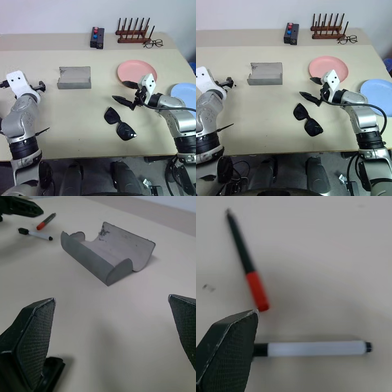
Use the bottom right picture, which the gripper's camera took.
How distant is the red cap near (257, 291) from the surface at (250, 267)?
27mm
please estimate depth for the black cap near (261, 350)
155mm
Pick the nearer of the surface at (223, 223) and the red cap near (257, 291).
The red cap near (257, 291)
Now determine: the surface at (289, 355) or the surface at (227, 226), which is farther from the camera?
The surface at (227, 226)
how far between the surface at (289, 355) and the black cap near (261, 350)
20mm
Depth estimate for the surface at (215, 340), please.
70mm
